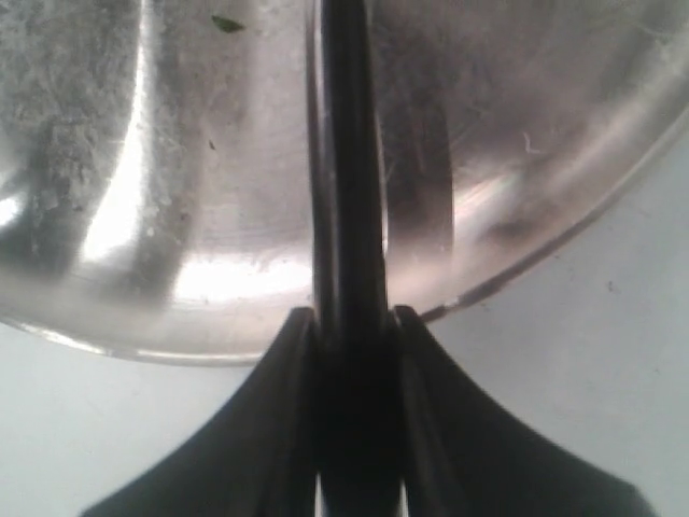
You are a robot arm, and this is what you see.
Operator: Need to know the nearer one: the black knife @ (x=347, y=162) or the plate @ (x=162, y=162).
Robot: The black knife
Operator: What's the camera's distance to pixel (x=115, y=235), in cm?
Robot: 14.5 cm
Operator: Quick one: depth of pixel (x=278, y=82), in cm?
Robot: 13.0 cm
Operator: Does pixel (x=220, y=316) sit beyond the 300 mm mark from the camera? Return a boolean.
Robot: False
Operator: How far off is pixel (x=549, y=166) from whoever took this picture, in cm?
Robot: 12.7 cm
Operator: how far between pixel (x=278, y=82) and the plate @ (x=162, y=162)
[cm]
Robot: 3.7 cm
